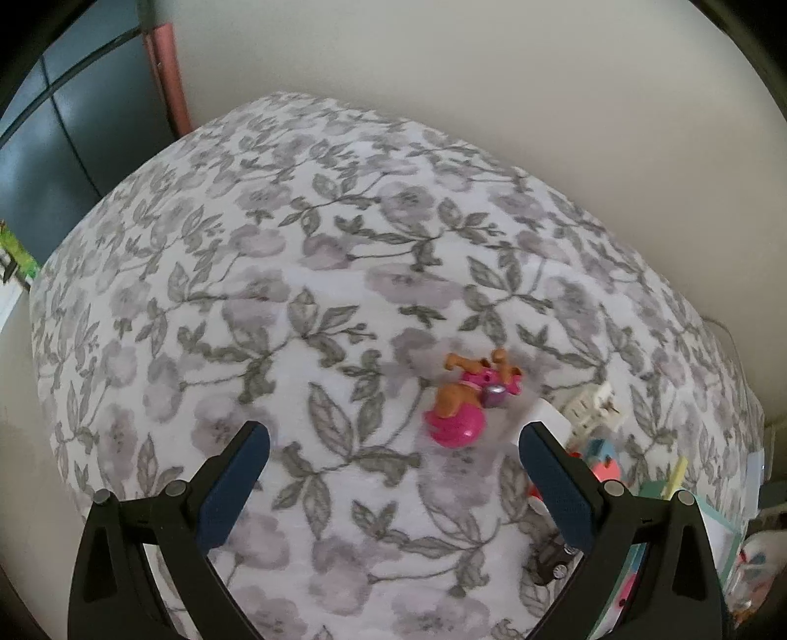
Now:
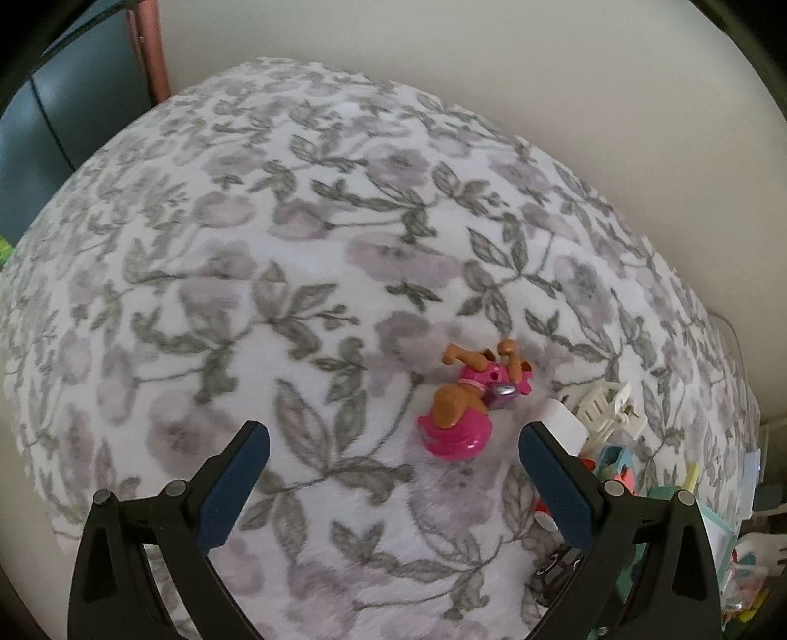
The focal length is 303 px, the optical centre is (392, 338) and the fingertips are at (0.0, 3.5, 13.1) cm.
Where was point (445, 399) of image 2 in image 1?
[445, 394]
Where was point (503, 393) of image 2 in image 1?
[494, 391]
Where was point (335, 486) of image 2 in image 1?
[357, 470]
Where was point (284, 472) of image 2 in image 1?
[314, 459]
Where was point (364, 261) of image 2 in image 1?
[380, 287]
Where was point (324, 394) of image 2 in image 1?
[349, 394]
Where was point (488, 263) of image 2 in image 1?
[485, 286]
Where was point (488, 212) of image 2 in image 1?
[486, 242]
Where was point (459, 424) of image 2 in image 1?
[457, 415]
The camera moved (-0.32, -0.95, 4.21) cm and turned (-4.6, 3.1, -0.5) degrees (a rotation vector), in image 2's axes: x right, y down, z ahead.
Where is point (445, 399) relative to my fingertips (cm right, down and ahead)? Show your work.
Match in image 1: (445, 394)
Lens distortion: small
Corrected for the turn = (445, 394) rotated by (4.6, -3.1, 0.5) degrees = (427, 369)
Disparity in y = 369 - 399 = -30 px
Pixels from centre = 369 - 338 = 31 px
Depth = (focal length * move down - pixels from centre * move ahead) / disparity = (303 * (-0.95) - 31 * 4.21) / (-30) = (-287.85 - 130.51) / (-30) = -418.36 / (-30) = 13.9 cm
Right of the camera = (x - centre x) * depth / focal length = (445 - 392) * 13.9 / 303 = 2.4 cm
Down from the camera = (y - centre y) * depth / focal length = (399 - 338) * 13.9 / 303 = 2.8 cm
From the fingertips = (right, down, depth) - fingertips = (2.4, 2.8, 13.9) - (0.0, 3.5, 13.1) = (2.4, -0.7, 0.8) cm
If I closed now, would that point be between the fingertips? maybe
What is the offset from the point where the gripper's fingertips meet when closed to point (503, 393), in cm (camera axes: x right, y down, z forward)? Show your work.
Match in image 1: (494, 391)
Lens distortion: small
Corrected for the turn = (494, 391) rotated by (4.6, -3.1, 0.5) degrees = (475, 366)
Disparity in x = 475 - 503 = -28 px
Pixels from centre = 475 - 392 = 83 px
Depth = (focal length * move right - pixels from centre * move ahead) / disparity = (303 * (-0.32) - 83 * 4.21) / (-28) = (-96.96 - 349.43) / (-28) = -446.39 / (-28) = 15.9 cm
Right of the camera ≈ 6.2 cm
Down from the camera ≈ 3.1 cm
From the fingertips = (right, down, depth) - fingertips = (6.2, 3.1, 15.9) - (0.0, 3.5, 13.1) = (6.2, -0.4, 2.8) cm
If I closed now, would that point be between the fingertips? no
